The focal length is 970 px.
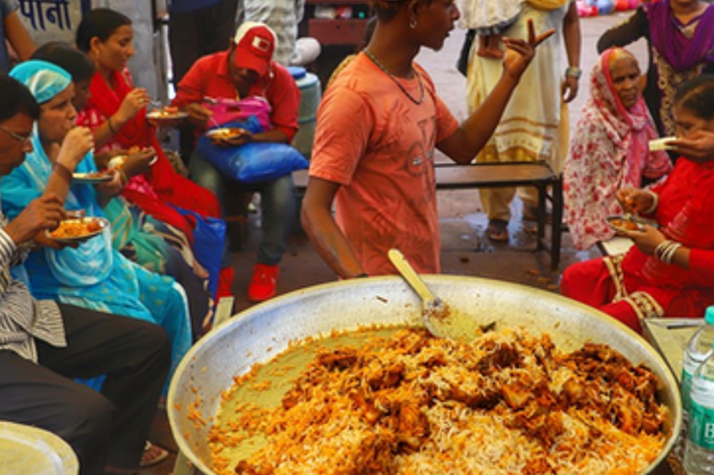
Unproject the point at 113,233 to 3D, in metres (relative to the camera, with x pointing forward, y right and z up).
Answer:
(3.92, -0.96, 0.02)

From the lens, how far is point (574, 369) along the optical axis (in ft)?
6.00

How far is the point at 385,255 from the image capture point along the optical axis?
2.86 meters

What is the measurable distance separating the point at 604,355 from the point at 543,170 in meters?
3.81

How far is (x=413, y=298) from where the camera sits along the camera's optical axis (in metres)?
2.11

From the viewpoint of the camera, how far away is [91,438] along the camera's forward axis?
304 cm

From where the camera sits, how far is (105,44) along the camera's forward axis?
14.8ft

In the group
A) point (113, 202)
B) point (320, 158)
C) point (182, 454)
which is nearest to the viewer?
point (182, 454)

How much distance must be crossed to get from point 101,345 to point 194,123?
213 centimetres

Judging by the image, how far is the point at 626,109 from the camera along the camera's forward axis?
4.70 m

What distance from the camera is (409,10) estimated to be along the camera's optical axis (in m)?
2.59

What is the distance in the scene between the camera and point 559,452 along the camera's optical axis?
1.66m

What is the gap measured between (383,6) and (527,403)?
1294 millimetres

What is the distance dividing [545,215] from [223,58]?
2179 millimetres

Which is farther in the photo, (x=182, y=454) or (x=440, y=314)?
(x=440, y=314)

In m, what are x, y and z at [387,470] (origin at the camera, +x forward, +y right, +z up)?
(1.61, 0.05, -0.38)

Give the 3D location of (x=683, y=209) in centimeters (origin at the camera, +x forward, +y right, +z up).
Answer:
(323, 112, 9)

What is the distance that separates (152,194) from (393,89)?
6.95ft

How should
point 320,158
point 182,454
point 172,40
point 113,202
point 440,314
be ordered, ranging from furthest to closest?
point 172,40 → point 113,202 → point 320,158 → point 440,314 → point 182,454

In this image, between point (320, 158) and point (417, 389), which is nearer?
point (417, 389)

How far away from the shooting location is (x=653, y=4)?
5000 mm

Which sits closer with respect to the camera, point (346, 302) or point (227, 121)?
point (346, 302)

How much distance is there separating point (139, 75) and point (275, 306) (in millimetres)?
4854
